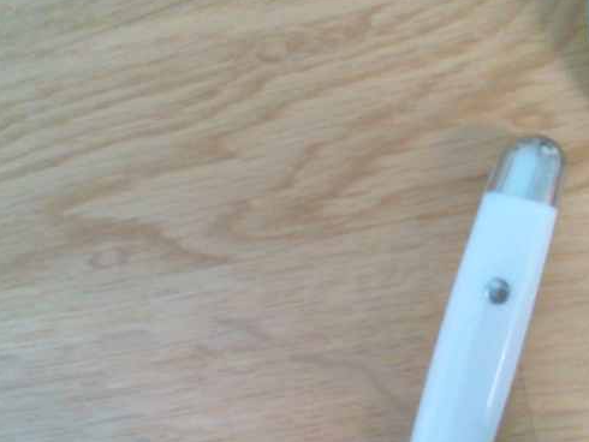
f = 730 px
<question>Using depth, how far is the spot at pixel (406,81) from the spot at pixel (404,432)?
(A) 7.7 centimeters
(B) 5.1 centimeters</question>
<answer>A</answer>
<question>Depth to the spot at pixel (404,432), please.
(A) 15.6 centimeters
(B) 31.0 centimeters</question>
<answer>A</answer>
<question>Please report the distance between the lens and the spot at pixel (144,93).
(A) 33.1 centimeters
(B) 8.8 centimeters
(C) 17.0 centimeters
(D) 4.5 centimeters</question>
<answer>C</answer>
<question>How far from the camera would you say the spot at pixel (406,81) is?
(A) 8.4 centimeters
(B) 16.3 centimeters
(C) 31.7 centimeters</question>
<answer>B</answer>
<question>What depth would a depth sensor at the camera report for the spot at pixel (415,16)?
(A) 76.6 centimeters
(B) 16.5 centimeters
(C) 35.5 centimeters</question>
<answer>B</answer>
